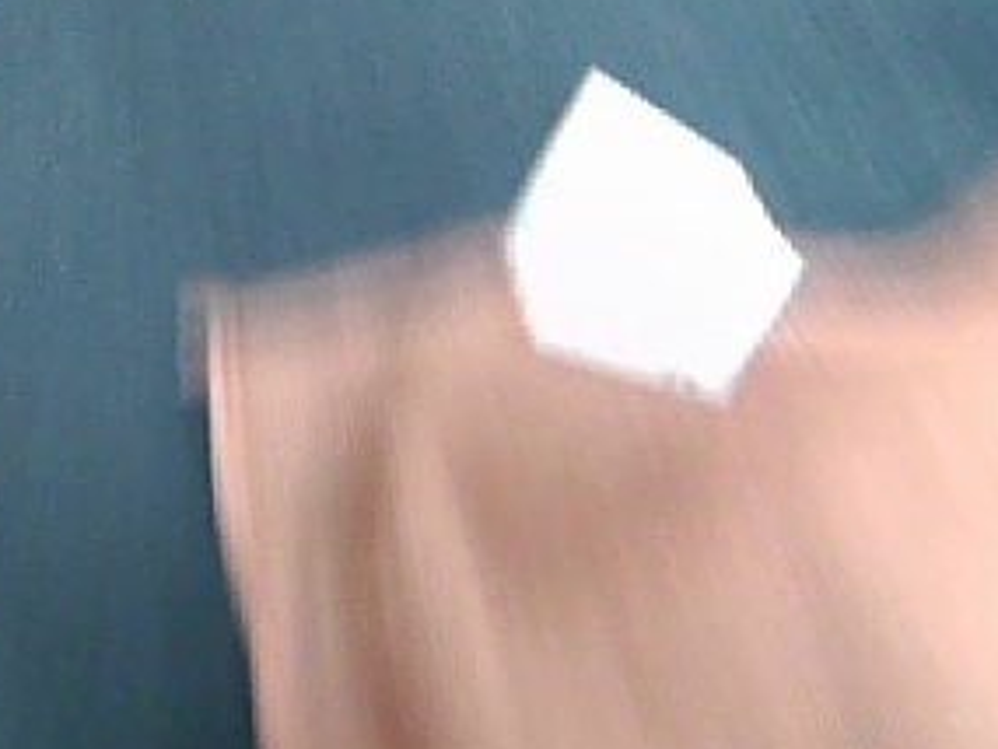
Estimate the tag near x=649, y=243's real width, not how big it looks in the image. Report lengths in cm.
4.4 cm
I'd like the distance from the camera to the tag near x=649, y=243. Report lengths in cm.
26.8 cm
